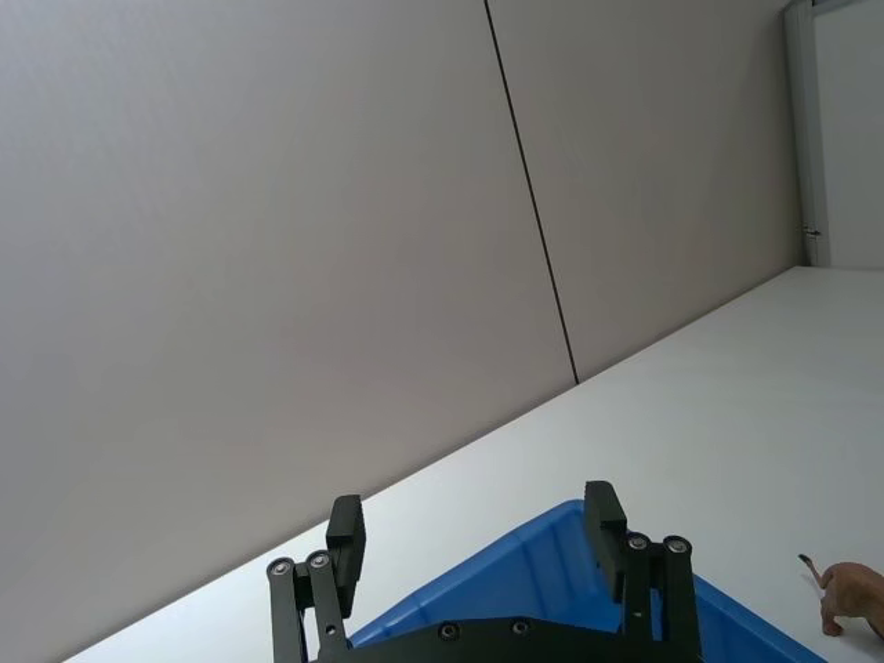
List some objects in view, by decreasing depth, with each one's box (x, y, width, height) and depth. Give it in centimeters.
- blue plastic bin: [351, 500, 472, 163], 35.0 cm
- brown toy animal: [798, 554, 86, 84], 28.0 cm

